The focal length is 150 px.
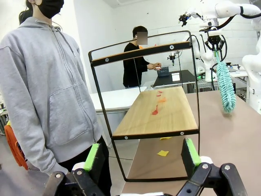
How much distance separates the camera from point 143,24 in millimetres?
3168

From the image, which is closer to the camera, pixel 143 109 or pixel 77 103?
pixel 143 109

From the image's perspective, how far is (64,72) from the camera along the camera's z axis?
50.2 cm

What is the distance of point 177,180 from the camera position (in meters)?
0.346

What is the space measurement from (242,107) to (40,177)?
2026mm

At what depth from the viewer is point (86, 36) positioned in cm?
198.1

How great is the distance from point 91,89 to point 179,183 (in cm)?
184.1

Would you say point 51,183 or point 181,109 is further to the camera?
point 181,109

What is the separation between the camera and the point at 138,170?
0.420m

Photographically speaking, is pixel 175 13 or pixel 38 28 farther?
pixel 175 13

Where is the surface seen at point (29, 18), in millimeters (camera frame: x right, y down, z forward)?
(-378, -307, 400)

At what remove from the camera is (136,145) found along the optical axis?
208.1cm

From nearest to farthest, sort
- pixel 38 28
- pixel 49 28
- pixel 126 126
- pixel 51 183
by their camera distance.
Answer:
pixel 51 183 < pixel 126 126 < pixel 38 28 < pixel 49 28

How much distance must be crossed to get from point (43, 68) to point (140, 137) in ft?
1.203

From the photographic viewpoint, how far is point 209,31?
0.645 metres

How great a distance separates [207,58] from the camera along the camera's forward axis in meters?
1.795

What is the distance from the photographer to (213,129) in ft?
1.748

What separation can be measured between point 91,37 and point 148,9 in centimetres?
175.6

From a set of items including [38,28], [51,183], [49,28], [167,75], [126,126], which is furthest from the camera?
[167,75]

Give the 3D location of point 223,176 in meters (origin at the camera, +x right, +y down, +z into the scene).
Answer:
(0.064, 0.052, 0.077)

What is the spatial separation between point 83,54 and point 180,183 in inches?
76.90

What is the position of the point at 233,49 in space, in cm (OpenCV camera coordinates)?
(253.0, -123.9, 289.0)

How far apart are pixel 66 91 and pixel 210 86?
1.827 m
